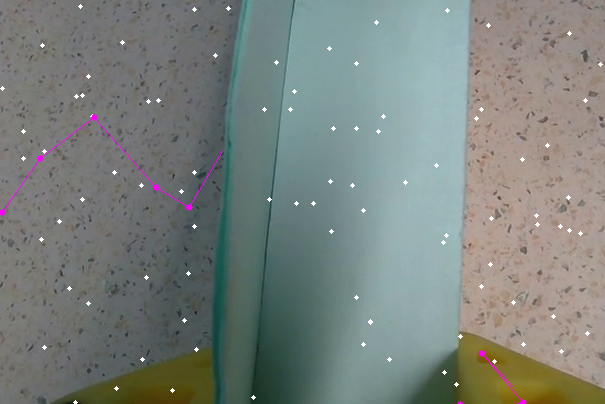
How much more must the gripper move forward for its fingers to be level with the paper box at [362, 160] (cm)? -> 1.1 centimetres.
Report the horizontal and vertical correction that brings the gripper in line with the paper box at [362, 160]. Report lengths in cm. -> 0.3 centimetres right and 4.2 centimetres up.
